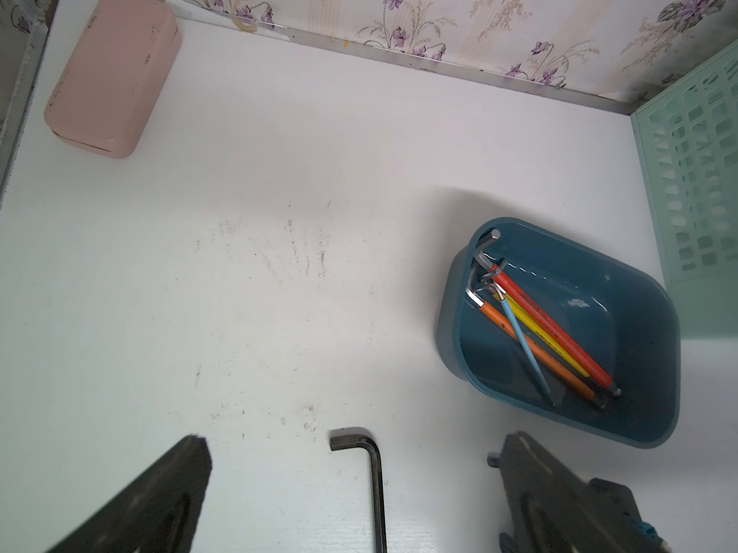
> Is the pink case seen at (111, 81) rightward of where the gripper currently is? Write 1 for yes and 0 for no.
0
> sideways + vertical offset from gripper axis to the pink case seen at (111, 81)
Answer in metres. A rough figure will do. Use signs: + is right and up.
-0.24, 0.11
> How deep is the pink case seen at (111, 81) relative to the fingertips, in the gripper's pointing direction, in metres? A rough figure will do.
0.28
